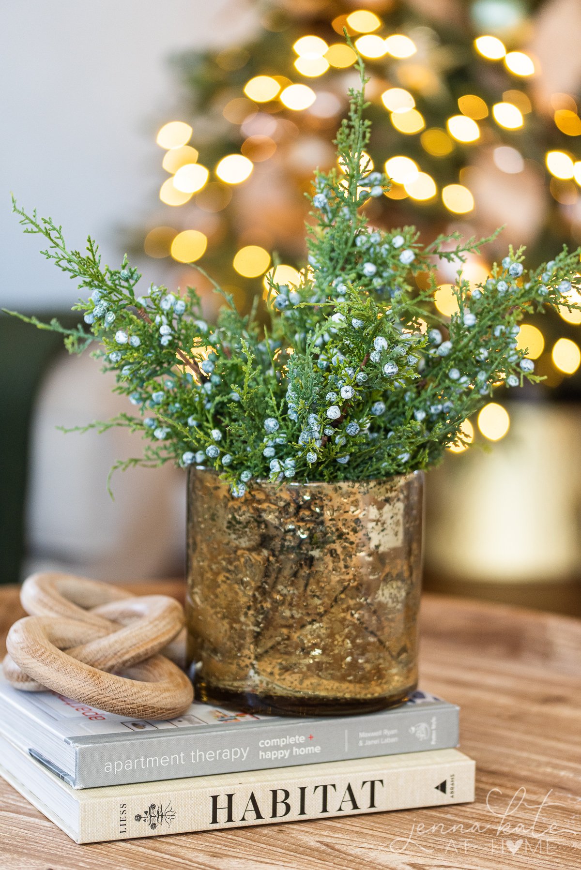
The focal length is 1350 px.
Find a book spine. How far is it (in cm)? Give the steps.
Location: (273, 802)
Opposite edges: (81, 819), (471, 781)
Span in pixels = sqrt((471 - 81)**2 + (819 - 781)**2) = 392 px
True span ~ 25.6 cm
Distance from the camera = focal length * true span / span in pixels = 1350 * 25.6 / 392 = 88.2 cm
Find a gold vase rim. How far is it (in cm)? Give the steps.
Location: (317, 482)
Opposite edges: (188, 473), (420, 477)
Span in pixels = sqrt((420 - 188)**2 + (477 - 473)**2) = 232 px
True span ~ 15.7 cm
Distance from the camera = focal length * true span / span in pixels = 1350 * 15.7 / 232 = 91.4 cm
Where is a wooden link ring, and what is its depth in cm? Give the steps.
Location: (90, 680)
Opposite edges: (8, 635), (187, 705)
Span in pixels = sqrt((187 - 8)**2 + (705 - 635)**2) = 192 px
True span ~ 12.4 cm
Distance from the camera = focal length * true span / span in pixels = 1350 * 12.4 / 192 = 87.2 cm
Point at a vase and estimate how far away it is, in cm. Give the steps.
Location: (305, 592)
Opposite edges: (188, 646), (420, 540)
Span in pixels = sqrt((420 - 188)**2 + (646 - 540)**2) = 255 px
True span ~ 16.9 cm
Distance from the camera = focal length * true span / span in pixels = 1350 * 16.9 / 255 = 89.5 cm
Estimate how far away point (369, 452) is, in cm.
90.4
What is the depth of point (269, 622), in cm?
88.9
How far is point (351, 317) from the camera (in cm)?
83.9
